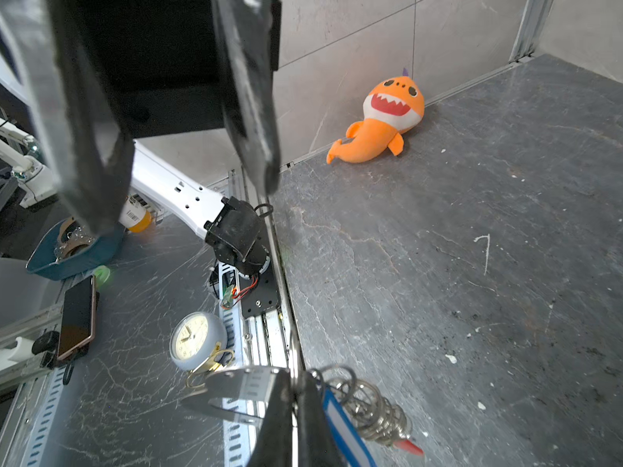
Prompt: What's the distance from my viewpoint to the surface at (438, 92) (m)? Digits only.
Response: 0.726

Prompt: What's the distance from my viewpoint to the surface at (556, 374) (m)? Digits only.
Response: 0.319

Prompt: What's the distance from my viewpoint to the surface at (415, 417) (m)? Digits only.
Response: 0.327

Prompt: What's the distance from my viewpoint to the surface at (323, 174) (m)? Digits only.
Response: 0.612

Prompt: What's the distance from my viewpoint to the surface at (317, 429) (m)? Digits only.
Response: 0.066

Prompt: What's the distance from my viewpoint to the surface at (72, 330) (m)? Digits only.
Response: 0.507

